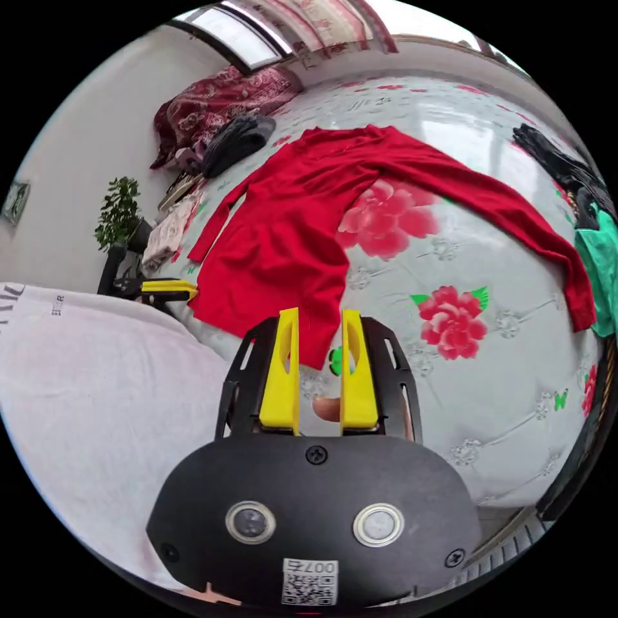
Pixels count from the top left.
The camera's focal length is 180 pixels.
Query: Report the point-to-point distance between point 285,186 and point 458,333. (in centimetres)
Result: 37.5 cm.
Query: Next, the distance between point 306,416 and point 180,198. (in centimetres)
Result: 119.0 cm.
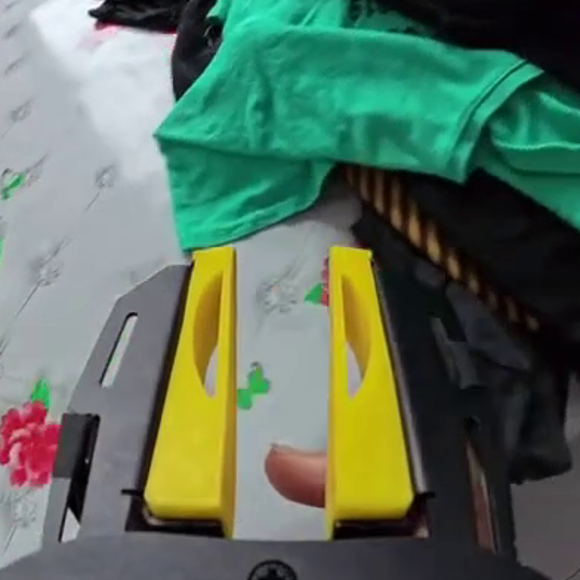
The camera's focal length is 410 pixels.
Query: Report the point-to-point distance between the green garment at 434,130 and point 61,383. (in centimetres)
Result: 34.6 cm.
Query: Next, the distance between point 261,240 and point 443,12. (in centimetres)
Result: 22.3 cm.
